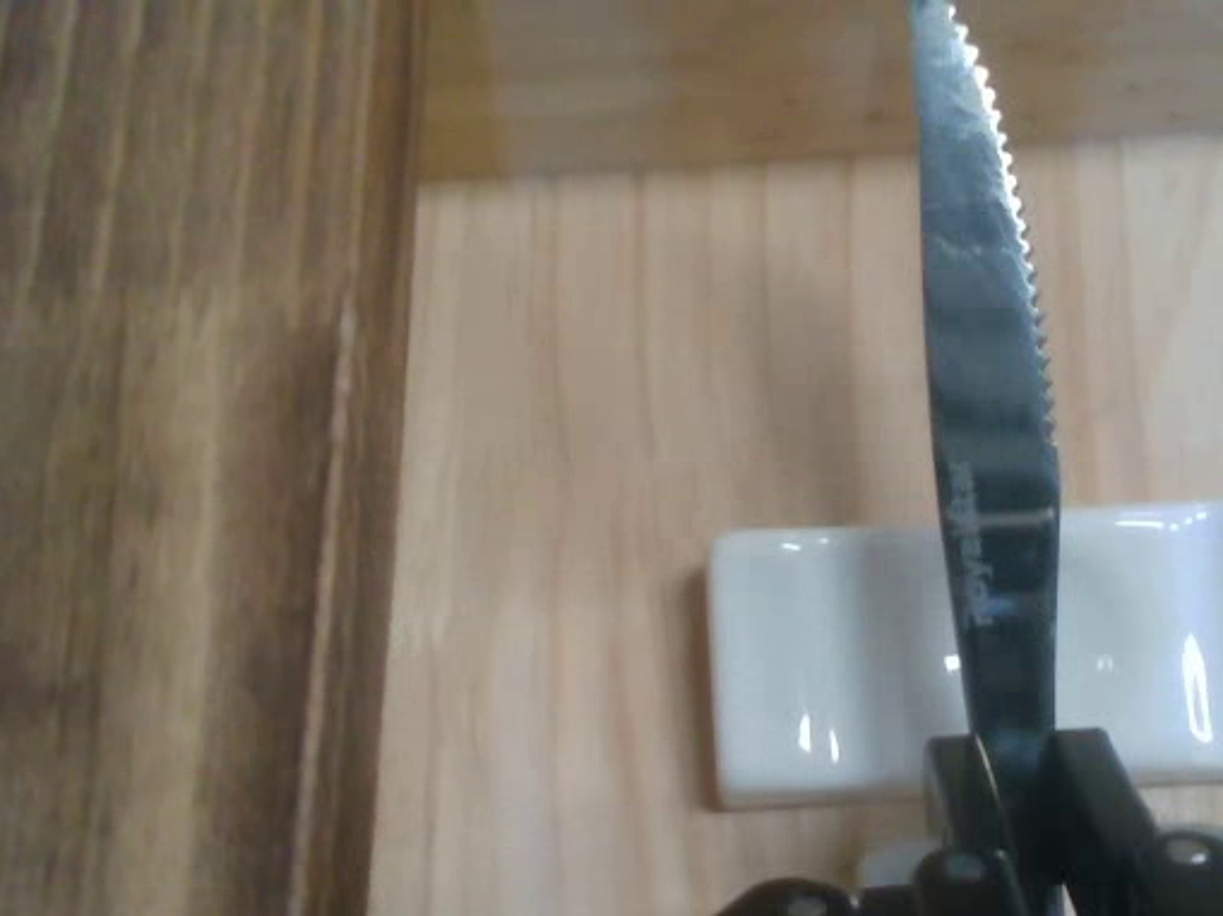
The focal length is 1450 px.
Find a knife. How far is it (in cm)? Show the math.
Position in the image: (991, 390)
Edge pixels: (931, 408), (1050, 395)
Size in pixels = √((1050 - 931)² + (408 - 395)²) = 120 px
Physical size ≈ 1.4 cm
Distance from the camera = focal length × physical size / size in pixels = 1450 × 1.4 / 120 = 16.9 cm
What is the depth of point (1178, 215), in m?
0.268
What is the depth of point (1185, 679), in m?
0.225
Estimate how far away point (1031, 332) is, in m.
0.173
